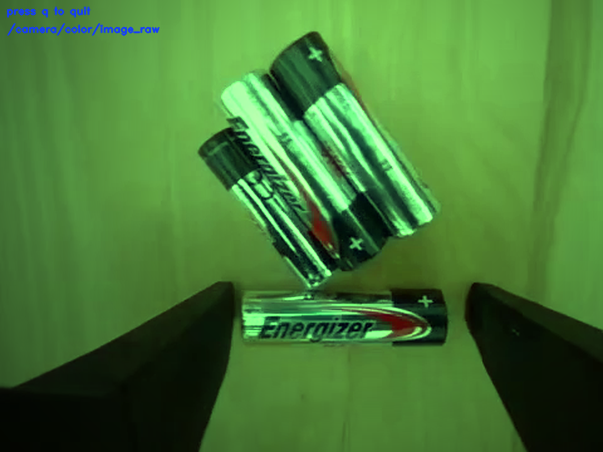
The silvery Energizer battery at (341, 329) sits 9 cm from the camera.
